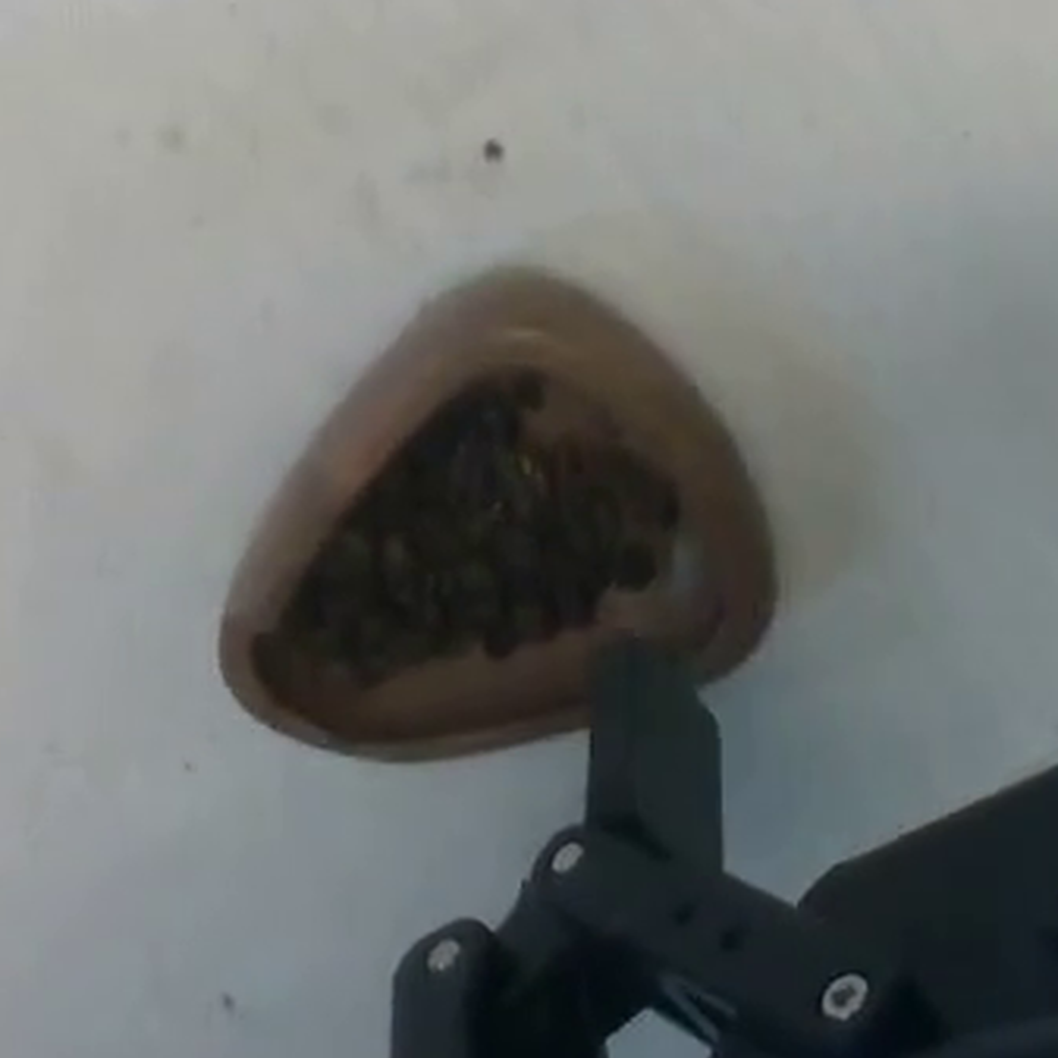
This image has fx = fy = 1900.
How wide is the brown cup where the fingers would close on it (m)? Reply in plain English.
The brown cup is roughly 0.088m across.
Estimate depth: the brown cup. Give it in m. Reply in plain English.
Looking through the camera, the brown cup is about 0.285m away.
